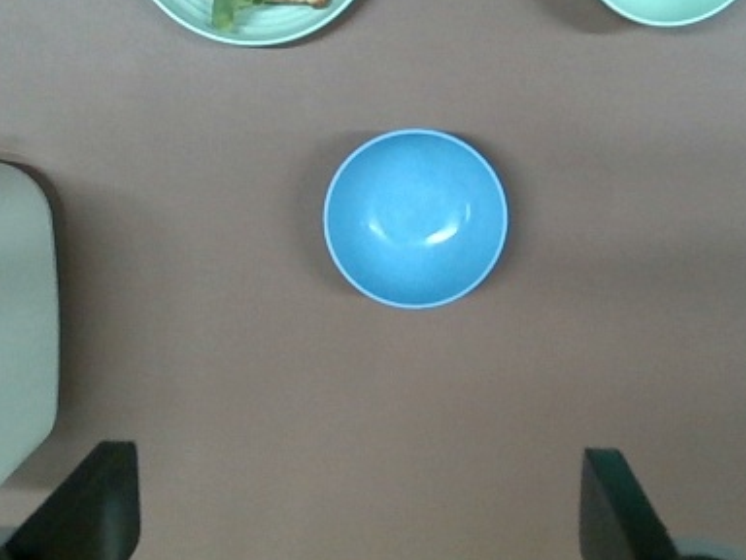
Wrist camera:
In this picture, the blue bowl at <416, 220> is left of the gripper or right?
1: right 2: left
1

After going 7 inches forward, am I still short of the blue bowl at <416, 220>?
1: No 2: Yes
2

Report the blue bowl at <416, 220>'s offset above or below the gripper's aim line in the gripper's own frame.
0.4 inches up

